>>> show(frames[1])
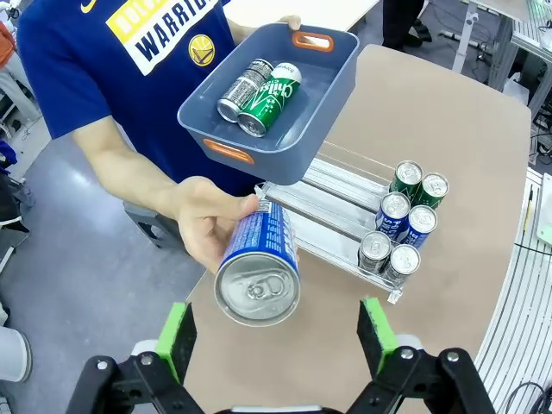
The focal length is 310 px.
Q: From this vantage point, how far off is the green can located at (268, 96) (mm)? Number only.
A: 456
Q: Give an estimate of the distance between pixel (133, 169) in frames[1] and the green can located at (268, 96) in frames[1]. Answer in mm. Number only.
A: 234
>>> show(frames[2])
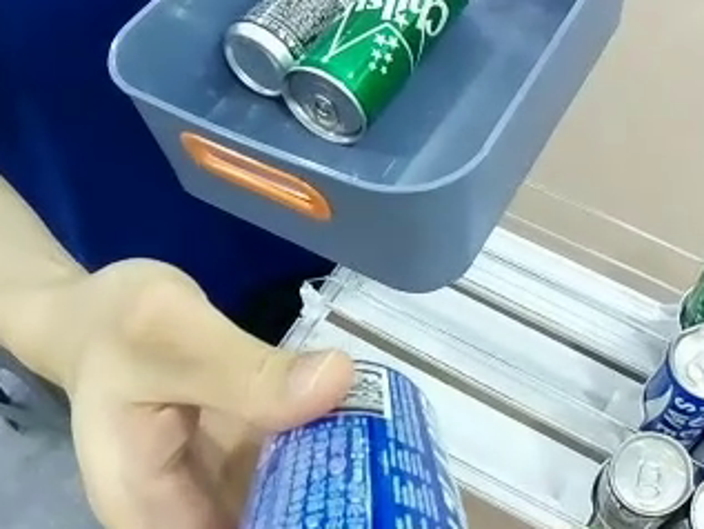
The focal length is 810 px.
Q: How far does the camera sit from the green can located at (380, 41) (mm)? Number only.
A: 407
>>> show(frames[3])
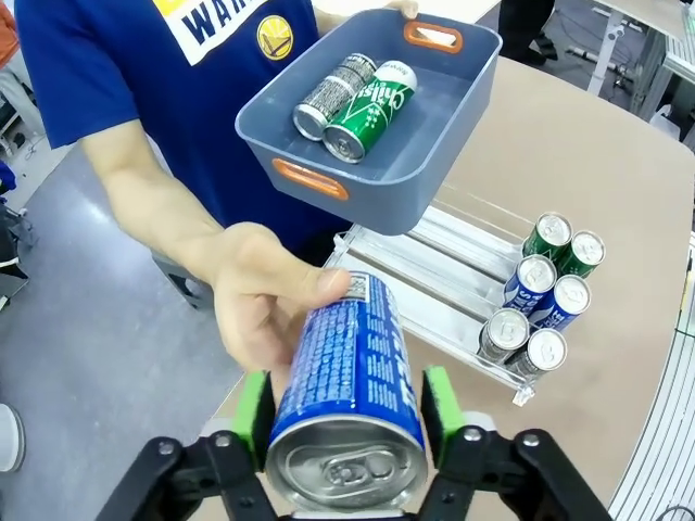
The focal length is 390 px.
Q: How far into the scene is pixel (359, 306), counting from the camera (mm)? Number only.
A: 165
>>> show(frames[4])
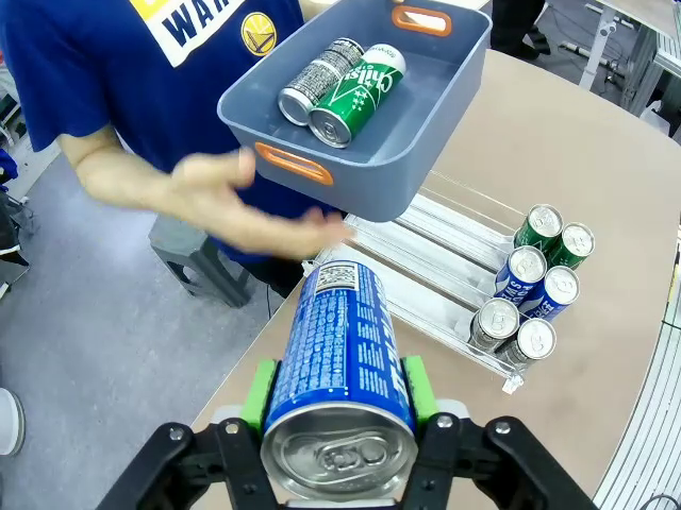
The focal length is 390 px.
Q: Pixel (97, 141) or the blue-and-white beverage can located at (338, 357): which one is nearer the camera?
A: blue-and-white beverage can located at (338, 357)
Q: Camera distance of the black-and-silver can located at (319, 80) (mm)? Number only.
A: 384
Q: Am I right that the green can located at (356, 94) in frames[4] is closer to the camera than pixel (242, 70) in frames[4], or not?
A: Yes.
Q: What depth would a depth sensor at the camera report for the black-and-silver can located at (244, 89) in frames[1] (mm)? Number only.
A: 468
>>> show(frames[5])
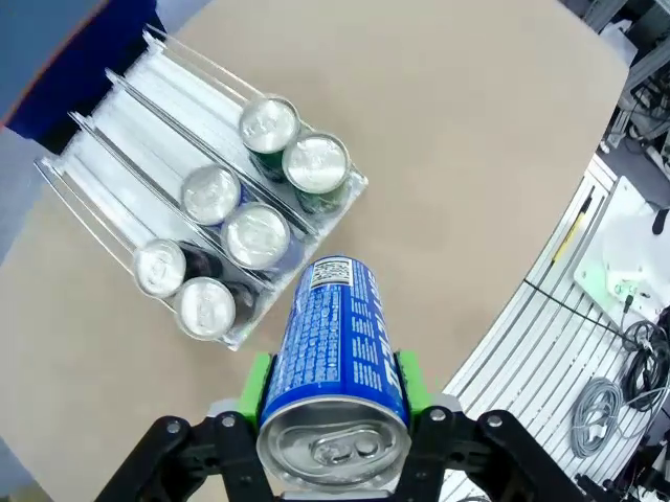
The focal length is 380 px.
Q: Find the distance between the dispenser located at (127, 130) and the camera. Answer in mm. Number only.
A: 435
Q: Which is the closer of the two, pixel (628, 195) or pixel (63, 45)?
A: pixel (63, 45)
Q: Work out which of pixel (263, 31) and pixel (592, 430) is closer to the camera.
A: pixel (263, 31)
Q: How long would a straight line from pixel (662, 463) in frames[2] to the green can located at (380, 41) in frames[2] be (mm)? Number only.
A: 293
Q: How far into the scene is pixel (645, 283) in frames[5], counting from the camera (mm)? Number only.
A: 479
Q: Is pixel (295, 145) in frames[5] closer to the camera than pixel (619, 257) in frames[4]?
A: Yes.
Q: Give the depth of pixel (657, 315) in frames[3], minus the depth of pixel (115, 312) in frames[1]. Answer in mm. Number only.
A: -1046
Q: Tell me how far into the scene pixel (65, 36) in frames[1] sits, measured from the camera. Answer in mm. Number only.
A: 328
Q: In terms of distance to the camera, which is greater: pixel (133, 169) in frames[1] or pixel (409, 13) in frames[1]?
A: pixel (409, 13) in frames[1]
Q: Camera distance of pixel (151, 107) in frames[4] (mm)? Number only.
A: 403
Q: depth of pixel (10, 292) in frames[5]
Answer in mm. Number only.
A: 417
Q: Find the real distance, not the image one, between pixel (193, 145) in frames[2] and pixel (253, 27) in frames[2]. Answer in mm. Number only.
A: 91
